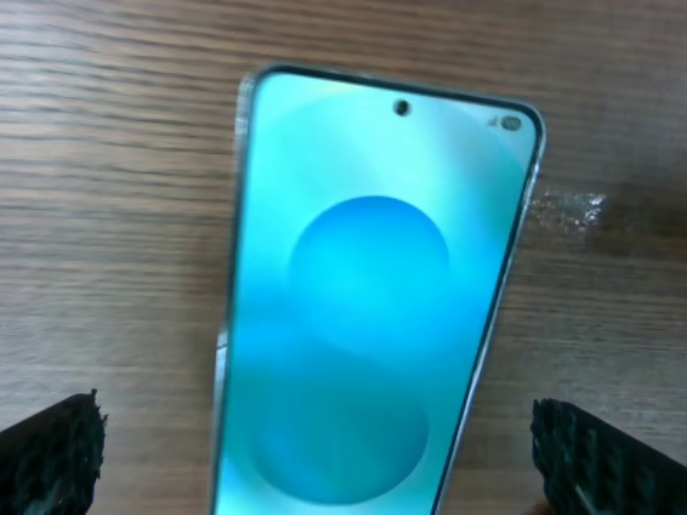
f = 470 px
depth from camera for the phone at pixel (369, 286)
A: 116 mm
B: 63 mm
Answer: A
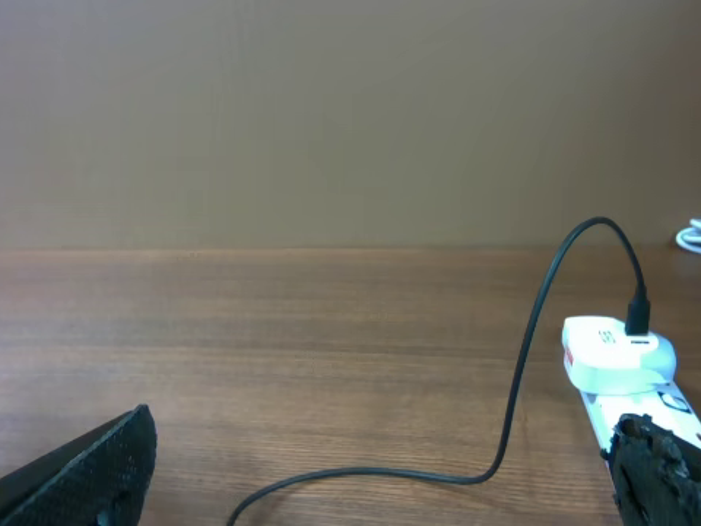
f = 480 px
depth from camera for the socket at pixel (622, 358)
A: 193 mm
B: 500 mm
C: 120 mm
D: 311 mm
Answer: D
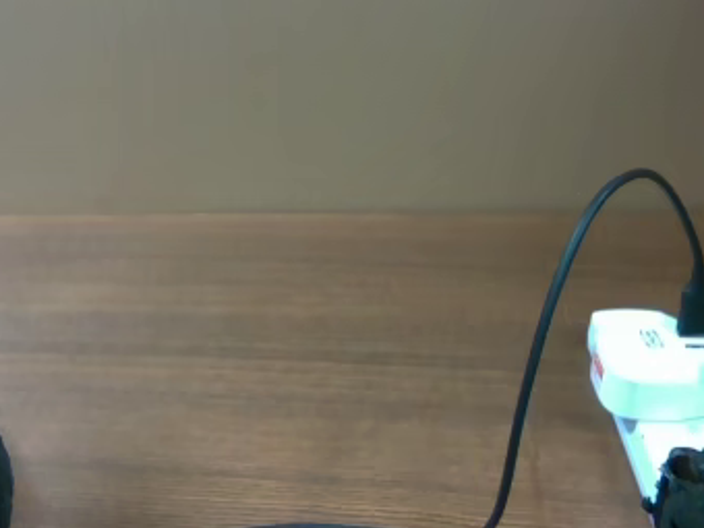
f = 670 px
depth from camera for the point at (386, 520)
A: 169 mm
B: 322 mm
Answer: B
